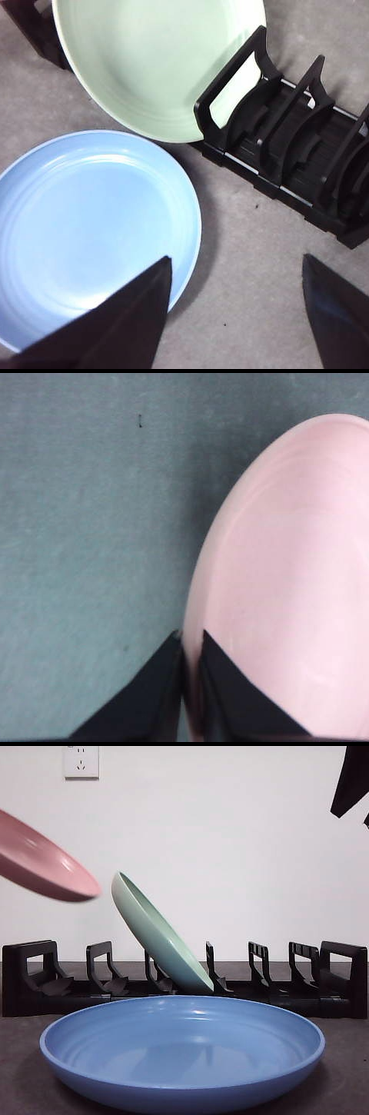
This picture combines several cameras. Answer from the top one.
**Question:** gripper has to go right for the rack at 321,161? Answer yes or no.
**Answer:** yes

**Question:** gripper has to go right for the blue plate at 84,230? Answer yes or no.
**Answer:** no

**Question:** What's the distance to the rack at 321,161 from the camera position? Tell me briefly.
**Answer:** About 33.7 cm from the camera.

**Question:** From the tips of the fingers, how far forward along the approach axis is the blue plate at 84,230? Tell me briefly.
**Answer:** 17.6 cm along the approach axis.

